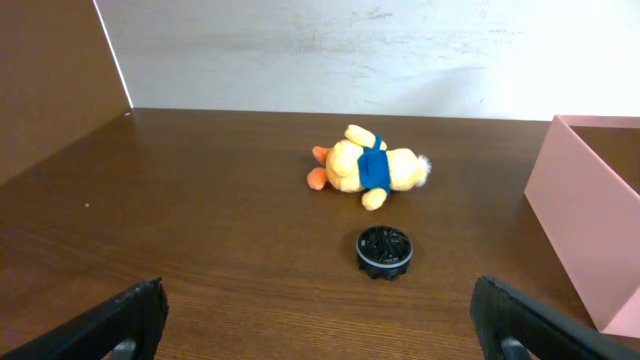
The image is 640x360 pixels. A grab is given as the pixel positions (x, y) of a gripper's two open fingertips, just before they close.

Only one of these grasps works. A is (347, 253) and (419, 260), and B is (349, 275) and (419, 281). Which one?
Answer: A

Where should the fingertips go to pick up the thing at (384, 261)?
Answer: [[345, 251], [422, 262]]

